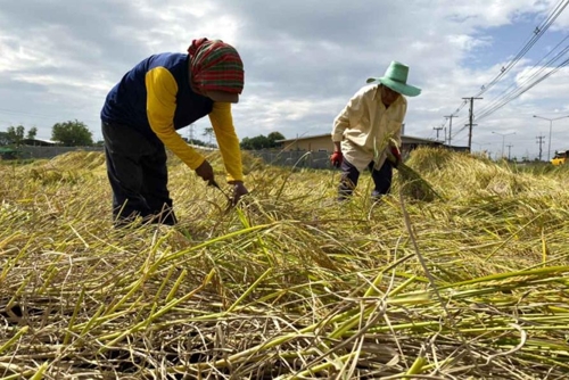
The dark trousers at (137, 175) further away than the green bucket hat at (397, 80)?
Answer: No.
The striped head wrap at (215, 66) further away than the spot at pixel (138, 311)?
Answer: Yes.
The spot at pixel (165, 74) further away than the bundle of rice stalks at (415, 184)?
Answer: No.
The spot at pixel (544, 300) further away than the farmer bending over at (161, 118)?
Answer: No.
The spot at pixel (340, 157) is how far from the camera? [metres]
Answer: Roughly 4.207 m from the viewpoint.
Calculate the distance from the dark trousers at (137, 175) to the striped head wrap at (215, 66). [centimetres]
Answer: Straight line: 83.1 cm.
